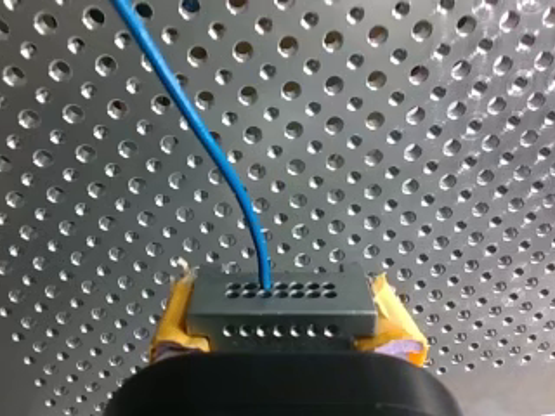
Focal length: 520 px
What depth does the camera see the dark grey connector at column 281, row 300 at? -> 123 mm
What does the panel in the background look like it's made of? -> Shiny metal
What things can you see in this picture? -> A blue cable, a grey block with rows of holes, yellowish pads on either side of it, a dark rounded part at the bottom edge, and a perforated panel.
How far does the spot at pixel column 243, row 28 lie from the point of view of this shot? -> 229 mm
I'd like to know how much farther the spot at pixel column 75, row 357 is than the spot at pixel column 460, row 32 from where the camera is. -> 78 mm
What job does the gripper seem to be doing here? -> It seems to be holding a grey block that has a cable in one of its holes, perhaps for a cable insertion task.
